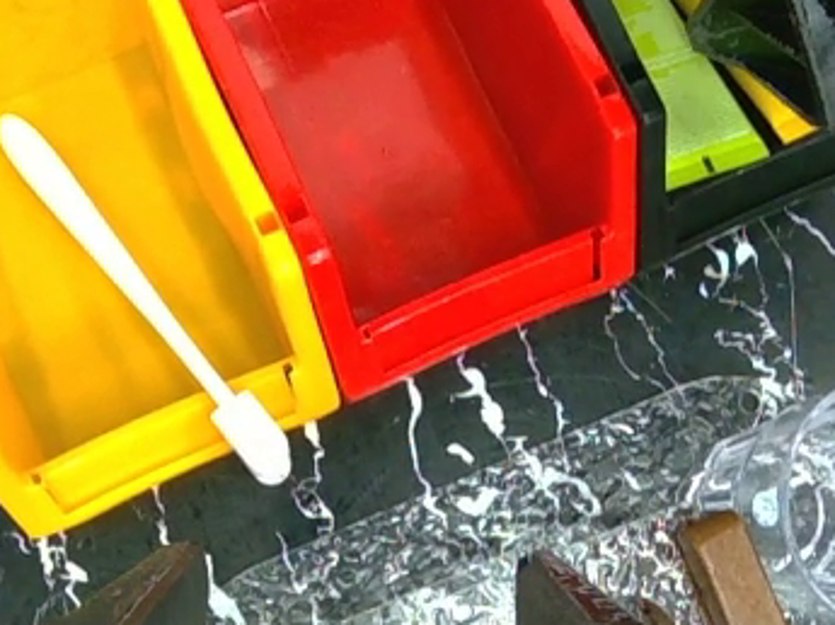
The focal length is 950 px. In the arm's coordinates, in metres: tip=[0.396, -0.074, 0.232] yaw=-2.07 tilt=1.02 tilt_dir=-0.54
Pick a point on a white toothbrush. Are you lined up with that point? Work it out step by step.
White toothbrush: at (250, 427)
Going straight down, the gripper lands at: (319, 581)
Gap right in the image: about -0.025 m
Gap up in the image: about 0.049 m
Image right, in the arm's axes = (cos(yaw), sin(yaw)) = (cos(-2.07), sin(-2.07)) = (-0.479, -0.878)
Image up, in the arm's axes = (-sin(yaw), cos(yaw)) = (0.878, -0.479)
Move = gap right * image right + gap up * image up = -0.025 * (-0.479, -0.878) + 0.049 * (0.878, -0.479) = (0.055, -0.002) m
New position = tip + move = (0.396, -0.074) + (0.055, -0.002) = (0.451, -0.076) m
Length of the move = sqrt(0.055^2 + (-0.002)^2) = 0.055 m
Lined up (within 0.02 m)? 0.055 >= 0.02, so no
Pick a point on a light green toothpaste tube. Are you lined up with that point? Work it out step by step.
Light green toothpaste tube: at (712, 136)
Going straight down, the gripper lands at: (319, 581)
Gap right in the image: about 0.141 m
Gap up in the image: about 0.163 m
Image right, in the arm's axes = (cos(yaw), sin(yaw)) = (cos(-2.07), sin(-2.07)) = (-0.479, -0.878)
Image up, in the arm's axes = (-sin(yaw), cos(yaw)) = (0.878, -0.479)
Move = gap right * image right + gap up * image up = 0.141 * (-0.479, -0.878) + 0.163 * (0.878, -0.479) = (0.076, -0.202) m
New position = tip + move = (0.396, -0.074) + (0.076, -0.202) = (0.472, -0.276) m
Length of the move = sqrt(0.076^2 + (-0.202)^2) = 0.216 m
Lined up (within 0.02 m)? 0.216 >= 0.02, so no
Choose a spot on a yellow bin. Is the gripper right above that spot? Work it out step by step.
Yellow bin: at (52, 25)
Going straight down, the gripper lands at: (319, 581)
Gap right in the image: about -0.099 m
Gap up in the image: about 0.192 m
Image right, in the arm's axes = (cos(yaw), sin(yaw)) = (cos(-2.07), sin(-2.07)) = (-0.479, -0.878)
Image up, in the arm's axes = (-sin(yaw), cos(yaw)) = (0.878, -0.479)
Move = gap right * image right + gap up * image up = -0.099 * (-0.479, -0.878) + 0.192 * (0.878, -0.479) = (0.216, -0.005) m
New position = tip + move = (0.396, -0.074) + (0.216, -0.005) = (0.612, -0.079) m
Length of the move = sqrt(0.216^2 + (-0.005)^2) = 0.216 m
Lined up (within 0.02 m)? 0.216 >= 0.02, so no
